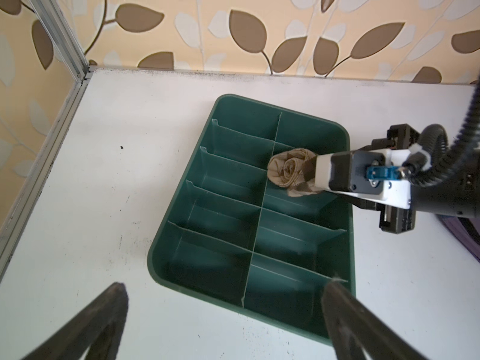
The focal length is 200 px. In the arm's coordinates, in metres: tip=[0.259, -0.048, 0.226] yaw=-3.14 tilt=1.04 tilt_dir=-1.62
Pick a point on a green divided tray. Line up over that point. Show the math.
Green divided tray: pixel (213, 250)
Going straight down, the gripper lands at: (208, 311)
Error right in the image ≈ 0.004 m
Error up in the image ≈ 0.074 m
Image right, in the arm's axes = (cos(yaw), sin(yaw)) = (cos(-3.14), sin(-3.14)) = (-1.000, -0.002)
Image up, in the arm's axes = (-sin(yaw), cos(yaw)) = (0.002, -1.000)
Move = error right × image right + error up × image up = 0.004 × (-1.000, -0.002) + 0.074 × (0.002, -1.000) = (-0.004, -0.074) m
New position = tip + move = (0.259, -0.048) + (-0.004, -0.074) = (0.255, -0.122) m
Length of the move = √((-0.004)² + (-0.074)²) = 0.074 m
Lined up before moving (within 0.02 m)? 0.074 ≥ 0.02, so no
